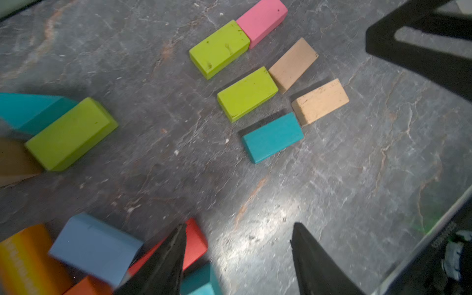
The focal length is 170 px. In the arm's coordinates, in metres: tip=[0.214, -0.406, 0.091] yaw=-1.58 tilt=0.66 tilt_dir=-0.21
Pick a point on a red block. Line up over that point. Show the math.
Red block: pixel (196, 242)
Spot straight below the gripper: (227, 209)
Error right in the picture ≈ -0.029 m
Error up in the picture ≈ -0.021 m
Picture right, in the arm's axes = (cos(yaw), sin(yaw)) = (cos(-1.58), sin(-1.58)) = (-0.009, -1.000)
Picture up, in the arm's axes = (-sin(yaw), cos(yaw)) = (1.000, -0.009)
Move = error right × picture right + error up × picture up = -0.029 × (-0.009, -1.000) + (-0.021) × (1.000, -0.009) = (-0.021, 0.029) m
Goal = tip + move = (0.214, -0.406) + (-0.021, 0.029) = (0.193, -0.377) m
Distance to move = √((-0.021)² + 0.029²) = 0.036 m
Already lined up (within 0.02 m)? 0.036 ≥ 0.02, so no
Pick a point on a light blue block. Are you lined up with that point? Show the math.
Light blue block: pixel (94, 247)
Spot straight below the gripper: (227, 209)
Error right in the picture ≈ -0.109 m
Error up in the picture ≈ -0.021 m
Picture right, in the arm's axes = (cos(yaw), sin(yaw)) = (cos(-1.58), sin(-1.58)) = (-0.009, -1.000)
Picture up, in the arm's axes = (-sin(yaw), cos(yaw)) = (1.000, -0.009)
Move = error right × picture right + error up × picture up = -0.109 × (-0.009, -1.000) + (-0.021) × (1.000, -0.009) = (-0.020, 0.109) m
Goal = tip + move = (0.214, -0.406) + (-0.020, 0.109) = (0.194, -0.297) m
Distance to move = √((-0.020)² + 0.109²) = 0.111 m
Lined up (within 0.02 m)? 0.111 ≥ 0.02, so no
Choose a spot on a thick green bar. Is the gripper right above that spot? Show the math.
Thick green bar: pixel (71, 134)
Spot straight below the gripper: (227, 209)
Error right in the picture ≈ -0.135 m
Error up in the picture ≈ 0.066 m
Picture right, in the arm's axes = (cos(yaw), sin(yaw)) = (cos(-1.58), sin(-1.58)) = (-0.009, -1.000)
Picture up, in the arm's axes = (-sin(yaw), cos(yaw)) = (1.000, -0.009)
Move = error right × picture right + error up × picture up = -0.135 × (-0.009, -1.000) + 0.066 × (1.000, -0.009) = (0.067, 0.134) m
Goal = tip + move = (0.214, -0.406) + (0.067, 0.134) = (0.281, -0.272) m
Distance to move = √(0.067² + 0.134²) = 0.150 m
Lined up (within 0.02 m)? 0.150 ≥ 0.02, so no
